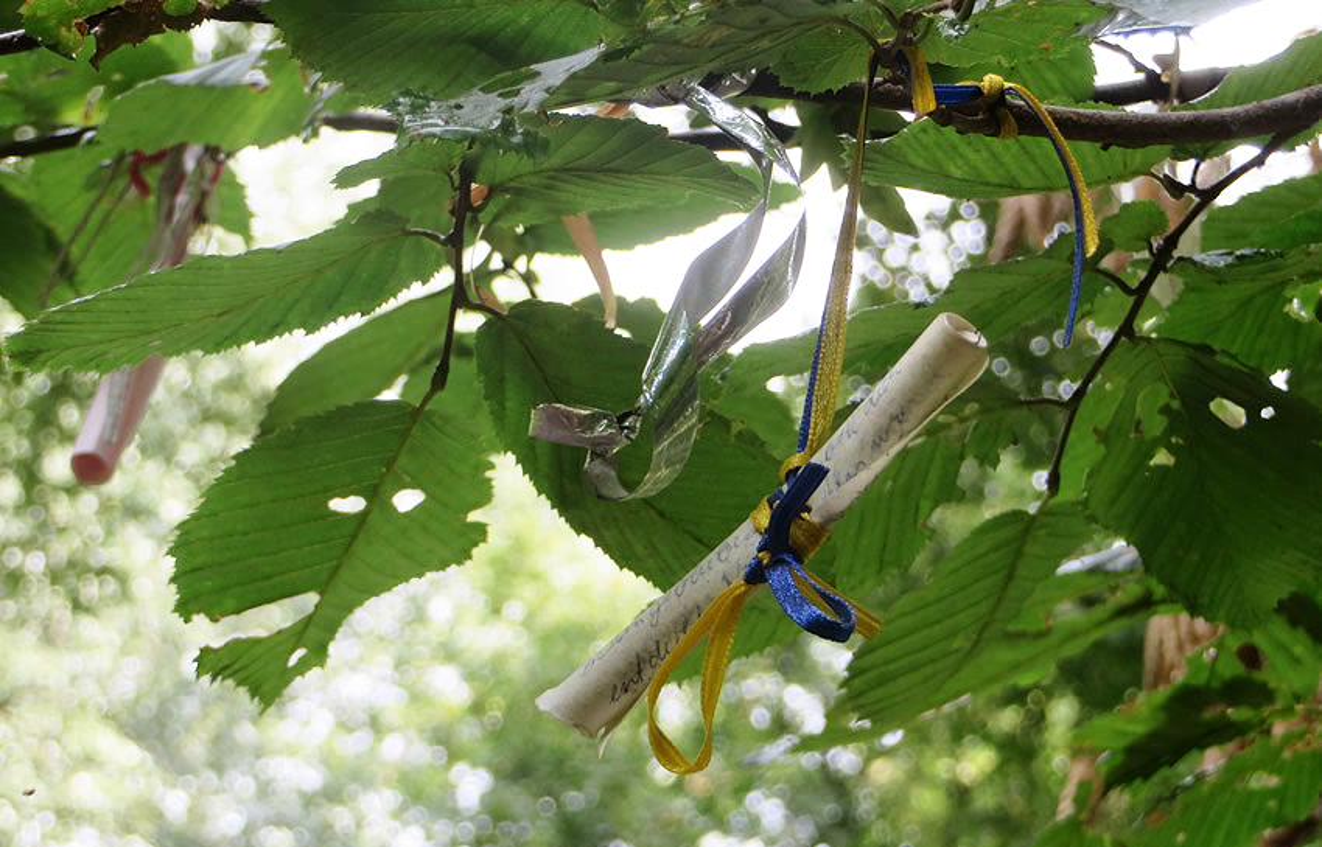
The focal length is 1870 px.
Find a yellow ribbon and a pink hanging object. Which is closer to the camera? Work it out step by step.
Yellow ribbon: pixel (759, 518), depth ≈ 46.8 cm
Pink hanging object: pixel (114, 420), depth ≈ 71.1 cm
Comparison: 46.8 < 71.1
Answer: yellow ribbon
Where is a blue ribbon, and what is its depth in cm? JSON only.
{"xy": [1080, 246], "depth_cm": 47.8}
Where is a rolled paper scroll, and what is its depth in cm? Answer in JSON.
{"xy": [727, 564], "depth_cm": 47.8}
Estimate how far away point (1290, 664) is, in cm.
77.8
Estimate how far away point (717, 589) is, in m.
0.477
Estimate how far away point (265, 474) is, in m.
0.617
